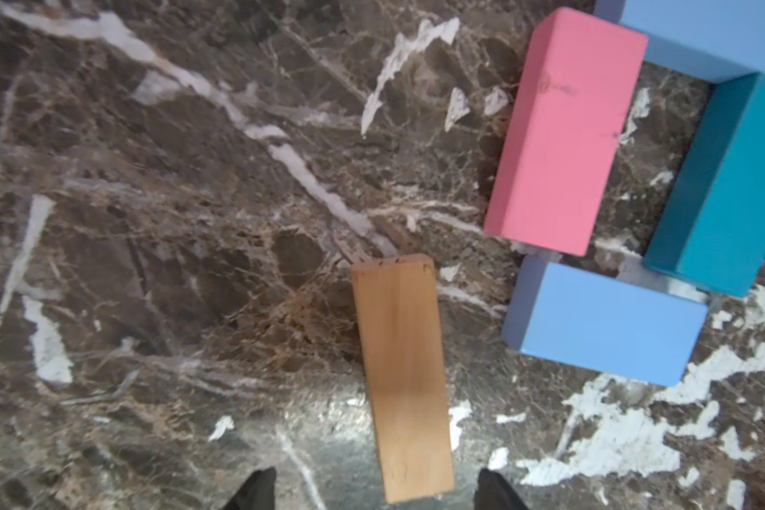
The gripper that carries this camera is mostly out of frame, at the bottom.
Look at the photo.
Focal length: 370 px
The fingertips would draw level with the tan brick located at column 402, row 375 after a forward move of 28 millimetres.
